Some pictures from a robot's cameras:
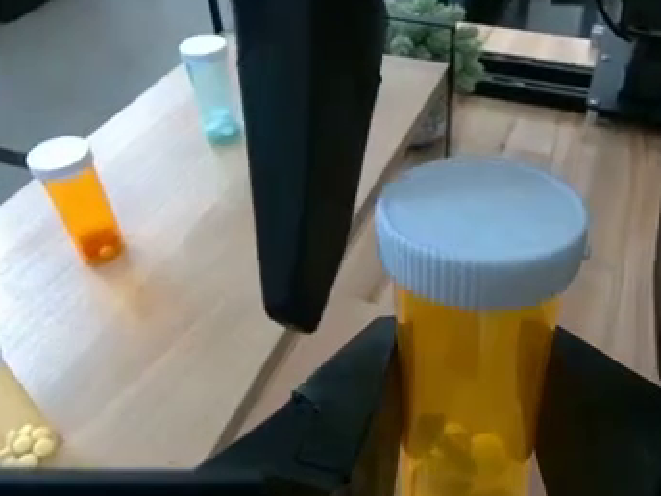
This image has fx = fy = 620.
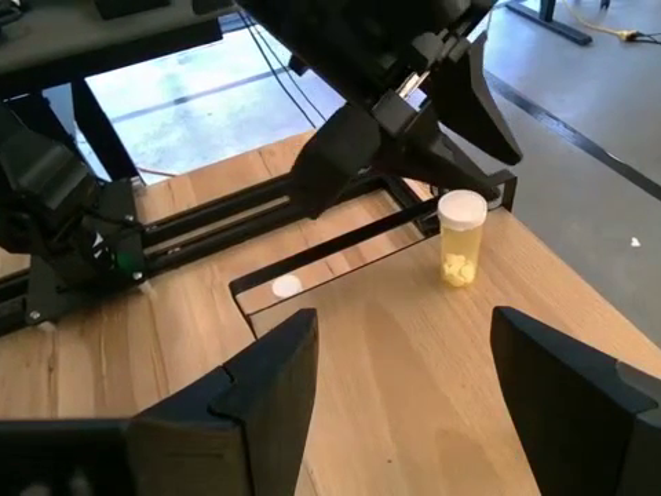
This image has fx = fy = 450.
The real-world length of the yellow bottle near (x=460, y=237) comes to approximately 6.1 centimetres.
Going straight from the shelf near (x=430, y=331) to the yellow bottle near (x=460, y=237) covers 6.0 centimetres.
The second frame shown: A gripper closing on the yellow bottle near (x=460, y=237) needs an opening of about 2.2 centimetres.
